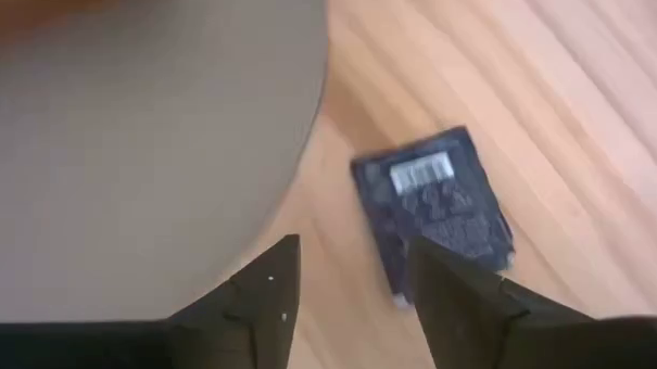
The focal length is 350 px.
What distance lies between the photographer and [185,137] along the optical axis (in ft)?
0.578

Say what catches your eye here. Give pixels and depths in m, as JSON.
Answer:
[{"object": "dark navy sachet", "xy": [433, 211], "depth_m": 0.176}, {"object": "grey mat", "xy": [143, 134], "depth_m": 0.175}]

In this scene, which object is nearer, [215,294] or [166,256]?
[215,294]

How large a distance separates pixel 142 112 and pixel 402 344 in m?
0.173

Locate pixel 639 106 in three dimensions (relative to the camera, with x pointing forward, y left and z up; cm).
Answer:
(19.9, -17.5, 4.4)

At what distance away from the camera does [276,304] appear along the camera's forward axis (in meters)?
0.071

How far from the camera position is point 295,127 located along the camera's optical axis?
18.2cm

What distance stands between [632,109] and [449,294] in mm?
198

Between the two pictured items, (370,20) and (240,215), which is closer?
(240,215)

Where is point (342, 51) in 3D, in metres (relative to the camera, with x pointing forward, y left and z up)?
(0.192, -0.008, 0.072)

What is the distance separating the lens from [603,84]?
0.200 metres

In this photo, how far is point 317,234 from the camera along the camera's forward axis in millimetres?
175

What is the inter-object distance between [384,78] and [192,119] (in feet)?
0.337

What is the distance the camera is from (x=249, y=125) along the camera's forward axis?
0.589ft

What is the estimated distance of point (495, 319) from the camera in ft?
0.206

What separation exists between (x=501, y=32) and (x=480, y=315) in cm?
18.7

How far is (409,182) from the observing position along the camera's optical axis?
6.96 inches
